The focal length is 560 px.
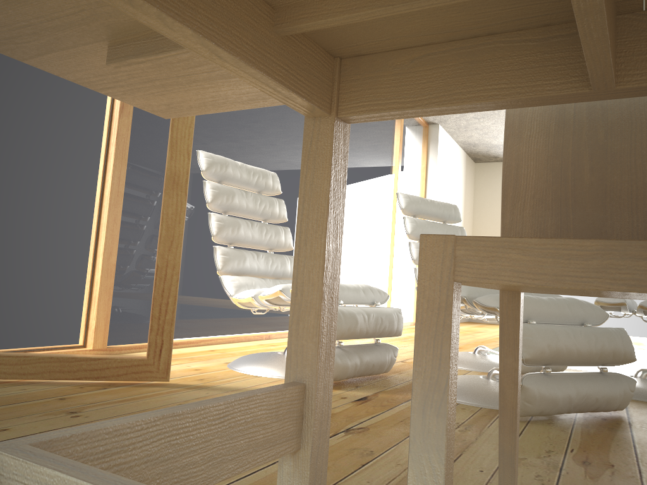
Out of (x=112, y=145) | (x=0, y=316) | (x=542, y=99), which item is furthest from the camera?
(x=112, y=145)

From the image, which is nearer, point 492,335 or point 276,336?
point 276,336

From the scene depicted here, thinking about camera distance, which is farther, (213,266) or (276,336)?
(276,336)

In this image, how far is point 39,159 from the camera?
1843 millimetres

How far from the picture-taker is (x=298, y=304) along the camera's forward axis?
0.83 meters

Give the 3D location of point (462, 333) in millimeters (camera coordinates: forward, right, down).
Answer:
(5726, 1418, 1099)

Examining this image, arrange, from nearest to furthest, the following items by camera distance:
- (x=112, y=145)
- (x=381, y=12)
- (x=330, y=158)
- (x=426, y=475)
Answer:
(x=426, y=475) → (x=381, y=12) → (x=330, y=158) → (x=112, y=145)

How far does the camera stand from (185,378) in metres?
2.07

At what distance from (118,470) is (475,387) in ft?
5.65

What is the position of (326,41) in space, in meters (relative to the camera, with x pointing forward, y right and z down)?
(0.80, 0.00, -0.26)

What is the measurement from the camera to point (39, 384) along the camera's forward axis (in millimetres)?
1777

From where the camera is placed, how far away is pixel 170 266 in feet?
6.35

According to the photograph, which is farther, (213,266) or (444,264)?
(213,266)

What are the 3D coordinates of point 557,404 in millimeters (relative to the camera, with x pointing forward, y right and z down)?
(1745, 729, 557)

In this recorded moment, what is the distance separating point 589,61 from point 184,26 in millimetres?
425

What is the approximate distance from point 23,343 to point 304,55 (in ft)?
4.93

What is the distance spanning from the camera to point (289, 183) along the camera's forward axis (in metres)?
3.97

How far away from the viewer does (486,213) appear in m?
8.55

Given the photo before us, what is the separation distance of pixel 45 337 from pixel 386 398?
1.15 meters

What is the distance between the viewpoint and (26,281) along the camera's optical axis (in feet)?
5.91

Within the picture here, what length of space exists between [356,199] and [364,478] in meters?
3.97

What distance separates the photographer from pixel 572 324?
6.52 ft

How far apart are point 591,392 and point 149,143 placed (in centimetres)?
171
